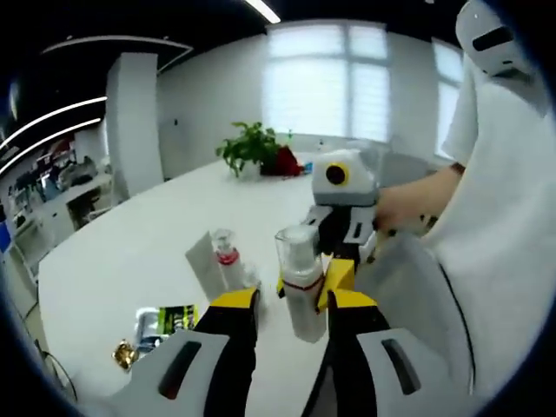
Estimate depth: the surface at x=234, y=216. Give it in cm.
69.1cm from the camera.
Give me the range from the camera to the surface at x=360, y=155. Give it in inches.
It's about 7.6in away.
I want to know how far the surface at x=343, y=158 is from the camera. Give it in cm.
It's about 19.0cm away.
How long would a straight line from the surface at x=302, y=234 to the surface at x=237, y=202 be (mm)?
They're about 705mm apart.
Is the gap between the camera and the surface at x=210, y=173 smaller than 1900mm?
Yep.
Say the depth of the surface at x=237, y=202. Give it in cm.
The surface at x=237, y=202 sits about 80.4cm away.
